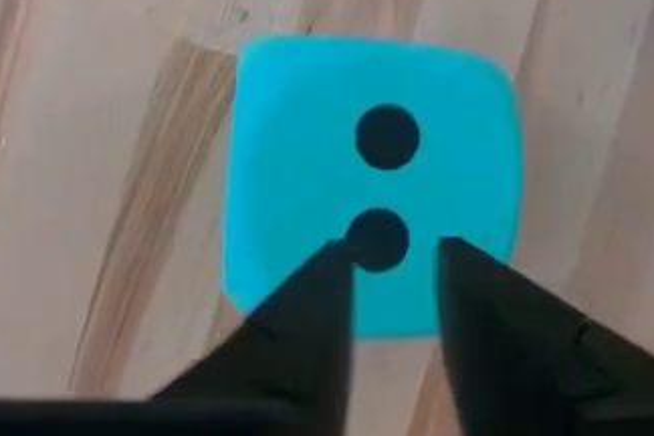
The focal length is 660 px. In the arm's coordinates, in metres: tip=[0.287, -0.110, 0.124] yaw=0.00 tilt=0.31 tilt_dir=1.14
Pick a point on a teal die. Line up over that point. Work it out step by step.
Teal die: at (376, 134)
Where the gripper would land: (348, 205)
Error right in the image ≈ 0.008 m
Error up in the image ≈ 0.019 m
Image right, in the arm's axes = (cos(yaw), sin(yaw)) = (cos(0.00), sin(0.00)) = (1.000, 0.000)
Image up, in the arm's axes = (-sin(yaw), cos(yaw)) = (0.000, 1.000)
Move = error right × image right + error up × image up = 0.008 × (1.000, 0.000) + 0.019 × (0.000, 1.000) = (0.008, 0.019) m
New position = tip + move = (0.287, -0.110) + (0.008, 0.019) = (0.295, -0.091) m
Distance to move = √(0.008² + 0.019²) = 0.021 m
Lined up to begin with (within 0.02 m)? 0.021 ≥ 0.02, so no
